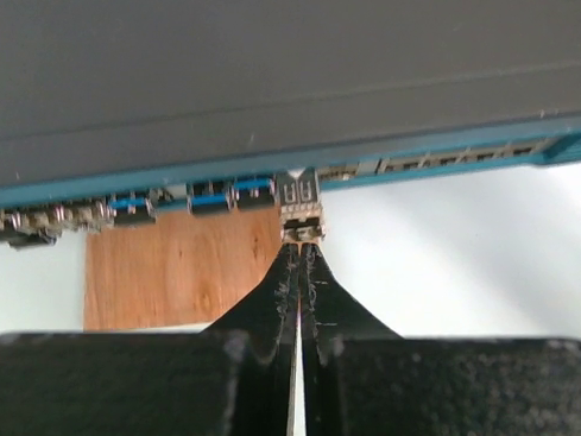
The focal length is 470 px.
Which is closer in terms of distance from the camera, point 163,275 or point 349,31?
point 349,31

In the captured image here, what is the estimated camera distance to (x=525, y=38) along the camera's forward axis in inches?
5.64

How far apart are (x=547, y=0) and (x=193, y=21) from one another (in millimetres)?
117

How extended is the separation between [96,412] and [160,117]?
0.125 m

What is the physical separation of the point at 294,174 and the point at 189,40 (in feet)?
0.182

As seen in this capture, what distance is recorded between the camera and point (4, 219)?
0.494ft

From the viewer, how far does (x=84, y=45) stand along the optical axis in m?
0.152

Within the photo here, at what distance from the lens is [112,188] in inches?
5.64

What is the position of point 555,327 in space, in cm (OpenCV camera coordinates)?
(24.5, 10.1, 42.3)

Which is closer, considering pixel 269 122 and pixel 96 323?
pixel 269 122

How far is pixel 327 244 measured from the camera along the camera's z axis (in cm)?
44.6

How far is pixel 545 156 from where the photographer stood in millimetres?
170

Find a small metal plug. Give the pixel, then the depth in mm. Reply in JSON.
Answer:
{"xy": [302, 209], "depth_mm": 147}

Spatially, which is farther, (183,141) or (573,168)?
(573,168)

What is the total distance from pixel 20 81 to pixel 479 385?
6.52 inches

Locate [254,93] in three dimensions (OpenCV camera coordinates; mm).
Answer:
(-11, -39, 145)

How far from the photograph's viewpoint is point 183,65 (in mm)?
148

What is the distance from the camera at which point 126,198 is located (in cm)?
14.9
